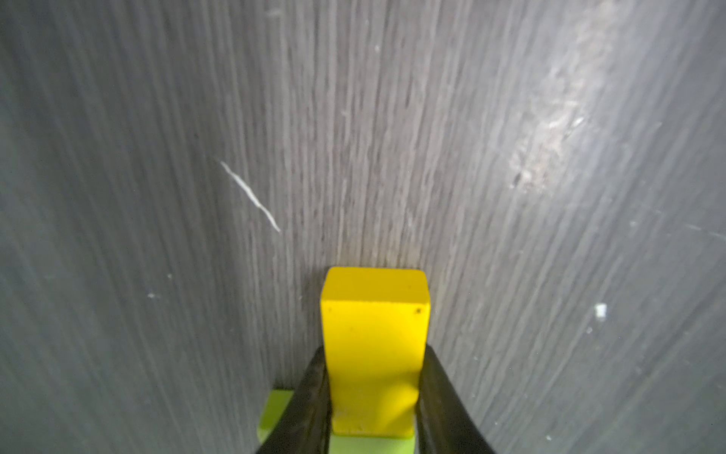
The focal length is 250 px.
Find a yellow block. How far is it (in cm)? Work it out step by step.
Position in the image: (374, 301)
Endpoints: (325, 350), (423, 354)
Size in the image = sqrt((423 - 325)^2 + (354 - 350)^2) = 98 px
Real size: about 2.8 cm
Depth = focal length * real size / size in the image = 250 * 2.8 / 98 = 7.1 cm
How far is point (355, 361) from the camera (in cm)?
7.3
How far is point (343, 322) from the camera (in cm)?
6.8
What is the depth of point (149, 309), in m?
0.090
